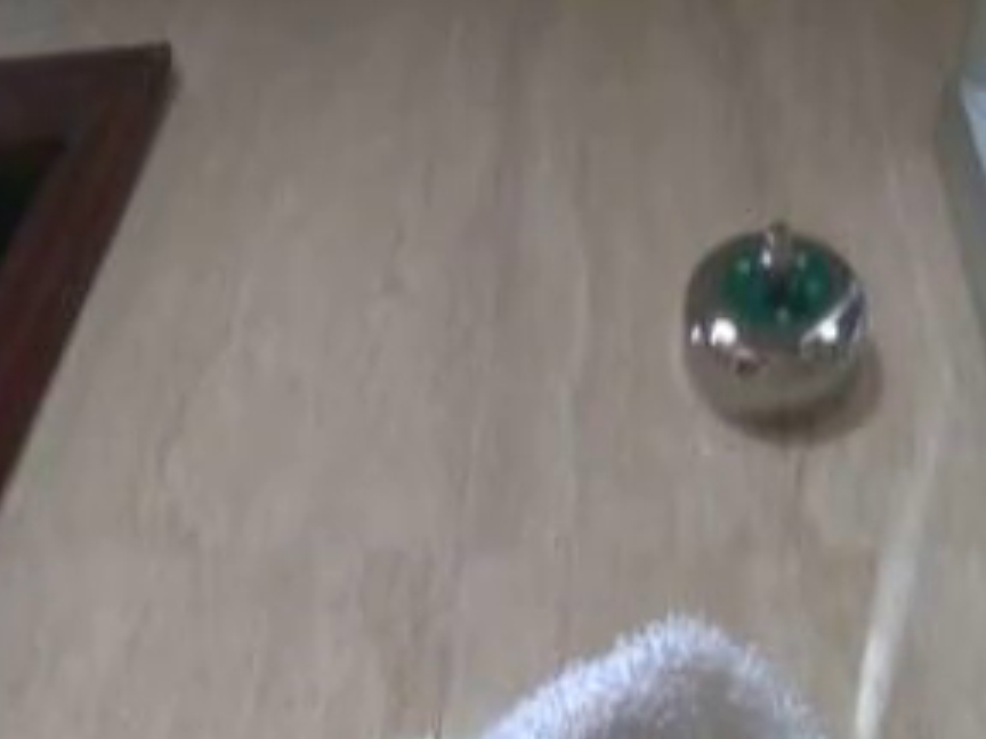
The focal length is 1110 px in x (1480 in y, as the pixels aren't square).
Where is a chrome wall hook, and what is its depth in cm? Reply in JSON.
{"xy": [772, 323], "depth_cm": 51.9}
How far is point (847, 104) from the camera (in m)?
0.649
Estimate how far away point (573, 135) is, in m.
0.671
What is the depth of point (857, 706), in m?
0.423
